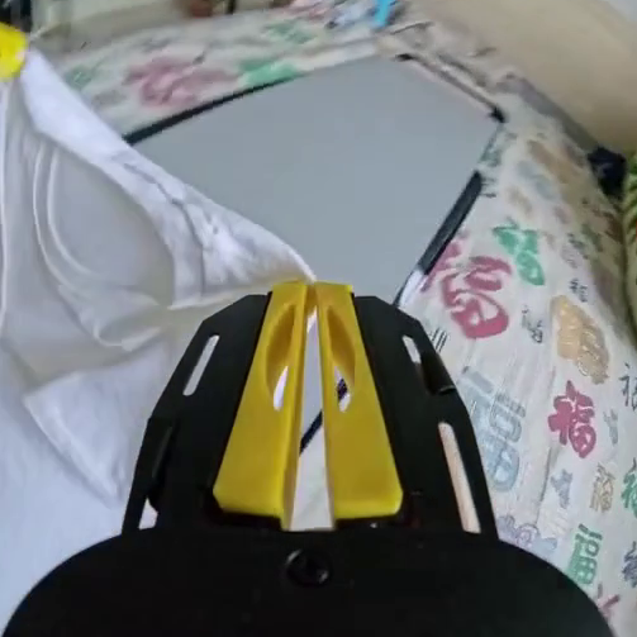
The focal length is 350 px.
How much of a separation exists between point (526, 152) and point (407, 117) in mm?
609

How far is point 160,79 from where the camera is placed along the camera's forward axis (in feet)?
2.42

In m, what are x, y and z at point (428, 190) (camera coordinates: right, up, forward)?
(0.271, 0.307, 0.805)

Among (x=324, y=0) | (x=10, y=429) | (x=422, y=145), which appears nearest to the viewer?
(x=10, y=429)

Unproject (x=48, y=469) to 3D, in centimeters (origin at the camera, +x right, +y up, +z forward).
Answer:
(-31.9, -18.6, 32.9)

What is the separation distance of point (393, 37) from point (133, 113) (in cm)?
146.8

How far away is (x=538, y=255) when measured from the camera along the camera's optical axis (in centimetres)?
86.8

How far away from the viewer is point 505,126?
1250 mm

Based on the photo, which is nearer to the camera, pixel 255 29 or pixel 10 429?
pixel 10 429

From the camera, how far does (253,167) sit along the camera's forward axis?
660 millimetres

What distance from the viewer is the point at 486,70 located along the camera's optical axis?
1521 millimetres

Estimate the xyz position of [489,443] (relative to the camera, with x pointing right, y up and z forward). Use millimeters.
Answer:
(293, -217, 553)

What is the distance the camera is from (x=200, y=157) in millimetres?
632

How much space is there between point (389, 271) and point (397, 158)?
37.2cm

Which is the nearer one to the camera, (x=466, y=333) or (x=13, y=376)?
(x=13, y=376)

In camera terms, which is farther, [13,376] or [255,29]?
[255,29]

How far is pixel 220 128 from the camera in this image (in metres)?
0.69

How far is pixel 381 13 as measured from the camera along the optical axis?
1.48 metres

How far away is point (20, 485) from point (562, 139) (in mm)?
2373

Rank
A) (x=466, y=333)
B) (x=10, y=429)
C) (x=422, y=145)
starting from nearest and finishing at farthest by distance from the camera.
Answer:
(x=10, y=429)
(x=466, y=333)
(x=422, y=145)

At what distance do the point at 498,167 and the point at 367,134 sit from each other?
494 mm

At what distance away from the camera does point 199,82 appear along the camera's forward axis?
76.8 centimetres

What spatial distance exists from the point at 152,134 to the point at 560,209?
1289 millimetres
